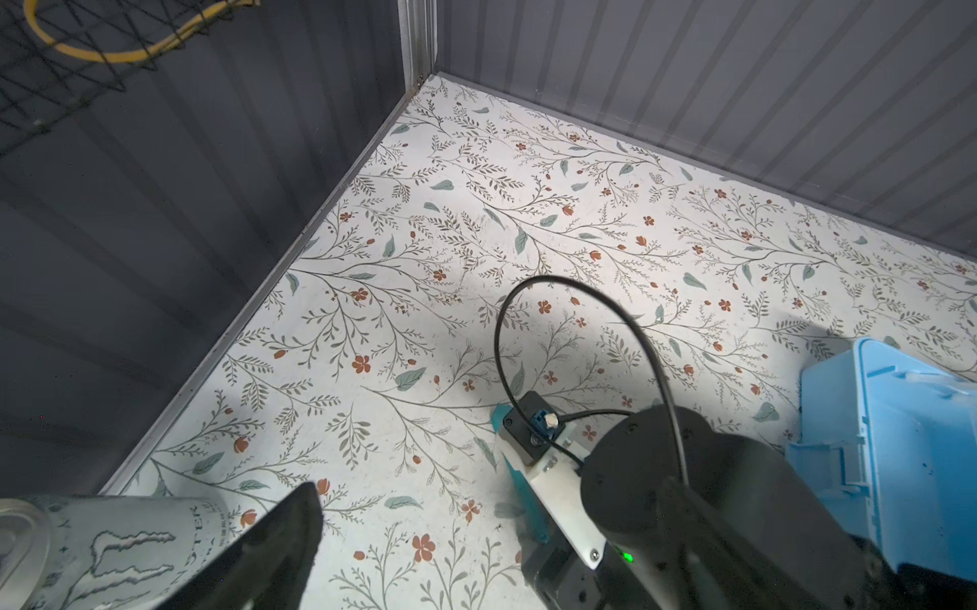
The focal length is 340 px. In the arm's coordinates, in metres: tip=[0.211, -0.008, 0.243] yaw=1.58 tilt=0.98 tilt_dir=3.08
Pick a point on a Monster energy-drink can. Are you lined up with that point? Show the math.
Monster energy-drink can: at (106, 549)
Where the gripper would land if lowered straight down: (457, 510)
Offset right in the image: about -0.178 m
Offset up in the image: about -0.015 m
Image right, in the arm's axes = (cos(yaw), sin(yaw)) = (cos(1.58), sin(1.58)) = (-0.009, 1.000)
Image up, in the arm's axes = (-sin(yaw), cos(yaw)) = (-1.000, -0.009)
Move = offset right * image right + offset up * image up = -0.178 * (-0.009, 1.000) + (-0.015) * (-1.000, -0.009) = (0.017, -0.178) m
New position = tip + move = (0.211, -0.008) + (0.017, -0.178) = (0.228, -0.186) m
Distance to move = sqrt(0.017^2 + (-0.178)^2) = 0.179 m
Lined up (within 0.02 m)? 0.179 >= 0.02, so no
